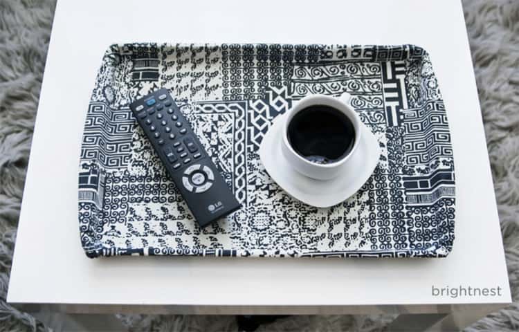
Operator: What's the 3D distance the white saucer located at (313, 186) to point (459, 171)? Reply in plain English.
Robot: Just about 17.9 cm.
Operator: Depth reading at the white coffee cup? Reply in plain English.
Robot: Roughly 83.8 cm from the viewpoint.
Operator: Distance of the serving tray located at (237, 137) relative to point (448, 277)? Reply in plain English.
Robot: It comes to 29.2 cm.
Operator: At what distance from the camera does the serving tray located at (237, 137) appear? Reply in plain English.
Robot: It's roughly 91.6 cm from the lens.
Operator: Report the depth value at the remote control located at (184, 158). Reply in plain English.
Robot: The camera is 88.3 cm from the remote control located at (184, 158).
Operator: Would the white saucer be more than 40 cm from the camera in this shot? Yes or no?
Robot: Yes.
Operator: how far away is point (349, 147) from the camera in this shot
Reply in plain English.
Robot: It's roughly 84.8 cm from the lens.
